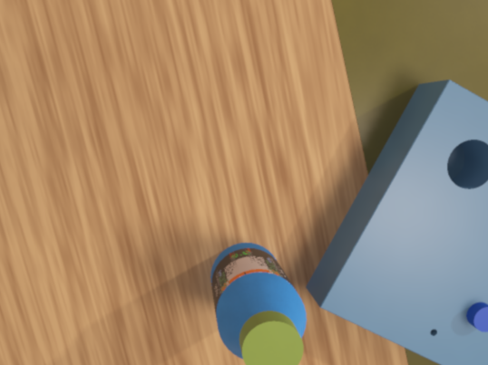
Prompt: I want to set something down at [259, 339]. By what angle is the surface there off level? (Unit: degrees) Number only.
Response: 0

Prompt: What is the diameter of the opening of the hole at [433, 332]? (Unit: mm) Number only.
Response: 5

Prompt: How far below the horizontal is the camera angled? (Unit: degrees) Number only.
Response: 80

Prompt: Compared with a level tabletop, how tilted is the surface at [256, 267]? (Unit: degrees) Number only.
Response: 90

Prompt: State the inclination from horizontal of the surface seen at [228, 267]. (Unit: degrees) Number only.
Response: 90

